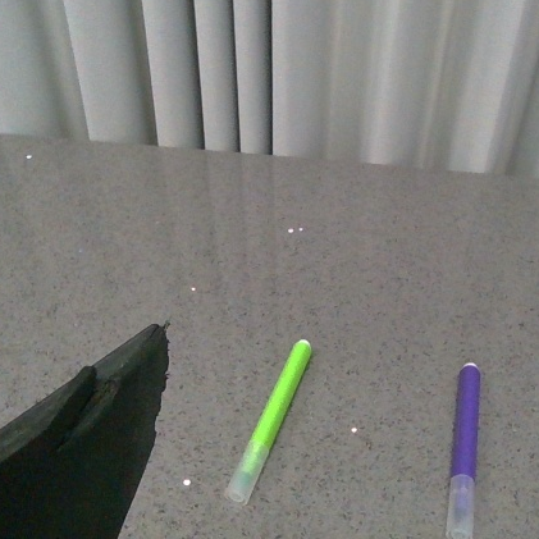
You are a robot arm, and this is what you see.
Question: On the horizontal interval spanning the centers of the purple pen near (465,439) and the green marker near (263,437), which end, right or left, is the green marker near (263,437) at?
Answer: Left

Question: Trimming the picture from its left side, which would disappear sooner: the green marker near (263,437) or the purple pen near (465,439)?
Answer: The green marker

